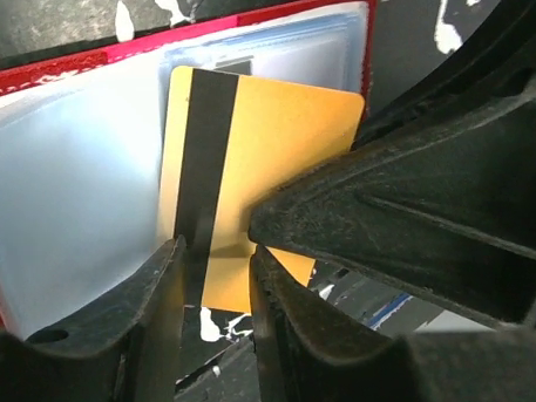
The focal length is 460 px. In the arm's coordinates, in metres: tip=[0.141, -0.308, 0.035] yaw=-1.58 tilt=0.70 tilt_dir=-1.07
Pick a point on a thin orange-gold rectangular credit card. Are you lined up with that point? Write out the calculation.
Thin orange-gold rectangular credit card: pixel (242, 134)
Where the gripper would land if lowered vertically: (208, 244)
Gap right in the picture ≈ 0.011 m
Gap up in the picture ≈ 0.038 m
Picture right, in the arm's axes = (cos(yaw), sin(yaw)) = (cos(-1.58), sin(-1.58)) = (-0.009, -1.000)
Picture up, in the arm's axes = (-sin(yaw), cos(yaw)) = (1.000, -0.009)
Move = gap right * picture right + gap up * picture up = 0.011 * (-0.009, -1.000) + 0.038 * (1.000, -0.009) = (0.038, -0.011) m
New position = tip + move = (0.141, -0.308) + (0.038, -0.011) = (0.179, -0.319) m
Distance to move = sqrt(0.038^2 + (-0.011)^2) = 0.040 m
Lined up (within 0.02 m)? 0.040 >= 0.02, so no
